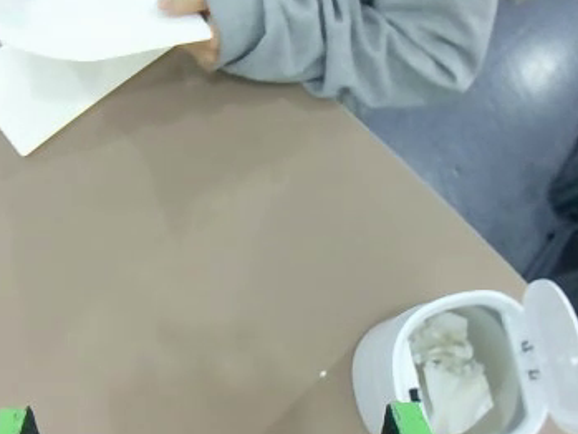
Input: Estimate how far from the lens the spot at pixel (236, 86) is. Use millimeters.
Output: 626 millimeters
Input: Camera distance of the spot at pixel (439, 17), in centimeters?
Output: 56.5 centimeters
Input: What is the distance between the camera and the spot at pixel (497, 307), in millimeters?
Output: 459 millimeters
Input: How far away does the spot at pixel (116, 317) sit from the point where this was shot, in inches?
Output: 21.4 inches
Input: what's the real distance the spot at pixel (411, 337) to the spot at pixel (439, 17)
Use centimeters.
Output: 31.3 centimeters
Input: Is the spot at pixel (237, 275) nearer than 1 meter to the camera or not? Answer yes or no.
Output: yes
